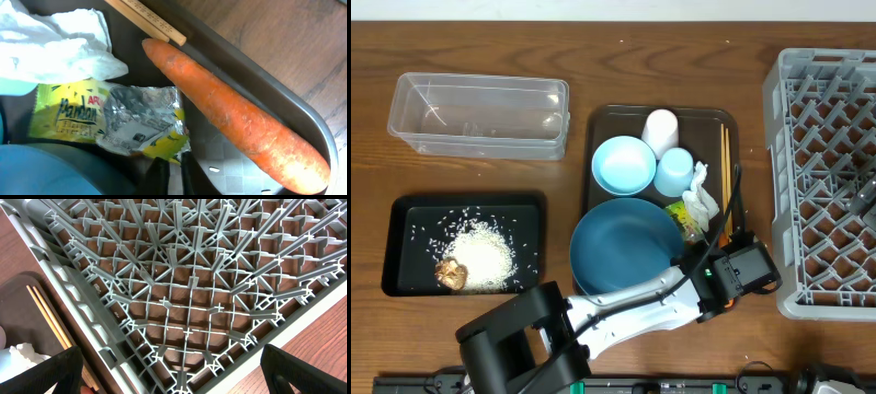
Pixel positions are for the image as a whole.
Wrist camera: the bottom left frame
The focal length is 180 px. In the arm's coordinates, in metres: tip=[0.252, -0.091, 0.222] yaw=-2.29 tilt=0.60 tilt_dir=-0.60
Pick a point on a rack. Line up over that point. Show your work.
Rack: at (184, 302)
Where the gripper would land: (182, 336)
Offset right in the image ≈ 0.004 m
Offset up in the image ≈ 0.062 m
Image right, in the arm's axes = (cos(yaw), sin(yaw)) = (cos(-2.29), sin(-2.29)) = (-0.659, -0.752)
Image up, in the arm's axes = (-sin(yaw), cos(yaw)) = (0.752, -0.659)
Move = offset right * image right + offset up * image up = 0.004 * (-0.659, -0.752) + 0.062 * (0.752, -0.659) = (0.044, -0.044) m
Target = tip + move = (0.252, -0.091) + (0.044, -0.044) = (0.296, -0.135) m
Length of the move = sqrt(0.044^2 + (-0.044)^2) = 0.062 m
Lined up before the move (within 0.02 m)? 0.062 >= 0.02, so no
